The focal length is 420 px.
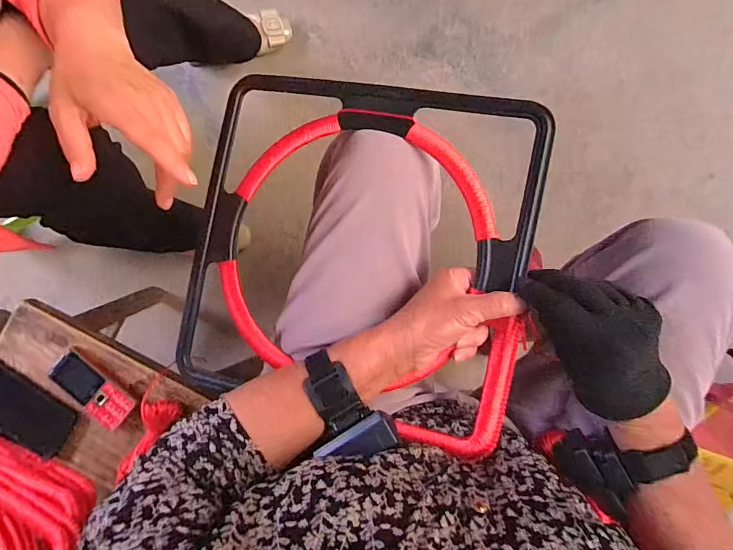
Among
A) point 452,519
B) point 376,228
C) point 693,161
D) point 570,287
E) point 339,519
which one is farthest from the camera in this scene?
point 693,161

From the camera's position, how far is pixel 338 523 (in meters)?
0.25

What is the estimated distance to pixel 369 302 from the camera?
40.3 centimetres

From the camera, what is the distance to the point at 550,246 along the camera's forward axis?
88.3 cm

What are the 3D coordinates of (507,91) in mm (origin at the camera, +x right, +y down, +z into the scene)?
(293, -380, 873)

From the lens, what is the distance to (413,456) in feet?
1.10

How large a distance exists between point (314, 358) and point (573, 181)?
72.7 centimetres

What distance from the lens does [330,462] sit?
11.88 inches

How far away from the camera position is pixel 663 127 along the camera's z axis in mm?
845

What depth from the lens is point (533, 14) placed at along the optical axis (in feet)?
2.90

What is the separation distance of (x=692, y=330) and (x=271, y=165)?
1.423 feet

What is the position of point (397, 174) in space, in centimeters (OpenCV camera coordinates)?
(2.9, -9.4, 39.6)

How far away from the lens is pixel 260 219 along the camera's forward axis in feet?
2.92

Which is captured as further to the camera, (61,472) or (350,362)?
(61,472)

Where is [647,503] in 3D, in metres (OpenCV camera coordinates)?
(0.232, 0.188, 0.343)

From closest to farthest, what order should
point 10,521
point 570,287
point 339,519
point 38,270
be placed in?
point 339,519 → point 570,287 → point 10,521 → point 38,270

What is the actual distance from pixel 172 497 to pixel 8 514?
464mm

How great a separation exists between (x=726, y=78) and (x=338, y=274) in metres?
0.89

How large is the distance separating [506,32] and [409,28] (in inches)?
8.01

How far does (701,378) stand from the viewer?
382mm

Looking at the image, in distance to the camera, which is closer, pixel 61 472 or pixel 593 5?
pixel 61 472

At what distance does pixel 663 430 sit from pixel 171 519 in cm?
37.6

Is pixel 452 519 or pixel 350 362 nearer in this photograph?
pixel 452 519
